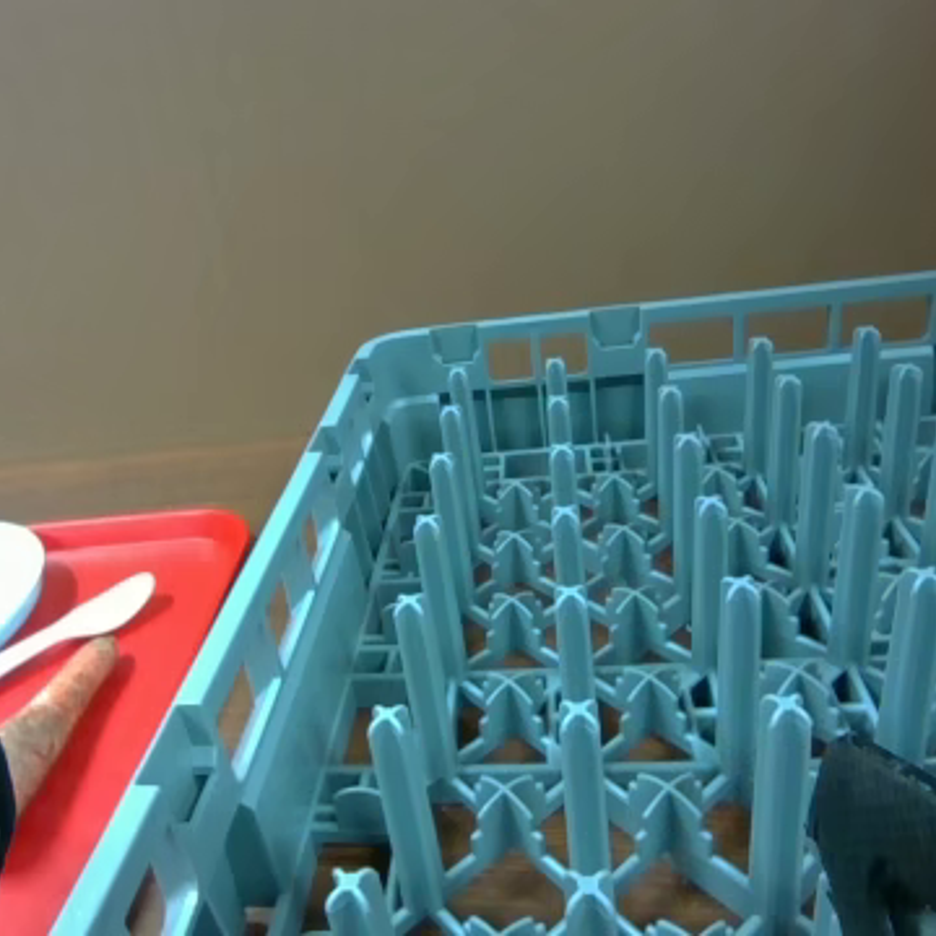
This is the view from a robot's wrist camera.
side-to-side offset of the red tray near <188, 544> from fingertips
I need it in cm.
left 14.0

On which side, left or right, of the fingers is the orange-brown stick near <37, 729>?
left

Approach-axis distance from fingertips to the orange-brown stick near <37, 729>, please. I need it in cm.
20.3

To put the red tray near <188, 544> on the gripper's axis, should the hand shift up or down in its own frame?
down

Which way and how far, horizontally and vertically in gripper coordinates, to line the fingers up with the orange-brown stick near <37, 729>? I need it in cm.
left 16.0 and down 17.7

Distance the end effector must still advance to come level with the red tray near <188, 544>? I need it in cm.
37.6

